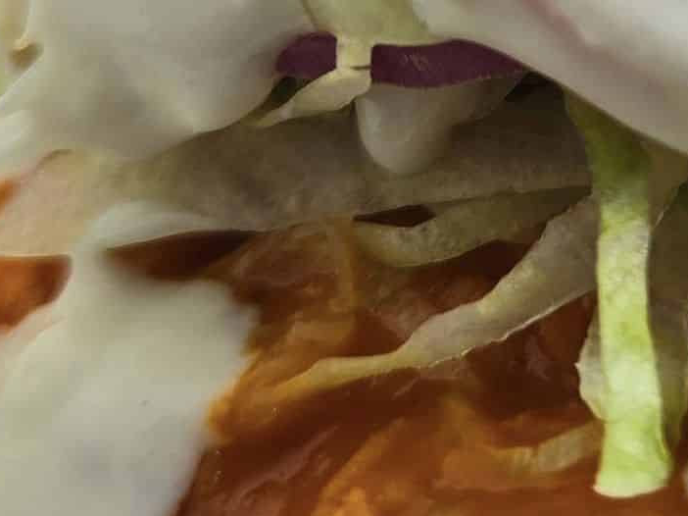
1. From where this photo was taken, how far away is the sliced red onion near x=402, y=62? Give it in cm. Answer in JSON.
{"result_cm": 19.3}
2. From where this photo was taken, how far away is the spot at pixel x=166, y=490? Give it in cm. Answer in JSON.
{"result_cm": 18.9}
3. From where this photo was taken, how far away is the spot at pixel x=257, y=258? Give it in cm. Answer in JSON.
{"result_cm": 20.4}
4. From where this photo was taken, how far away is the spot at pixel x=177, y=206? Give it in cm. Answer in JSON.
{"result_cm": 20.3}
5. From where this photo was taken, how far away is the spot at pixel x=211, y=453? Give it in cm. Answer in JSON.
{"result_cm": 18.9}
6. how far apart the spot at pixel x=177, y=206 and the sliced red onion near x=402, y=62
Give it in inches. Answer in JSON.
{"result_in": 0.9}
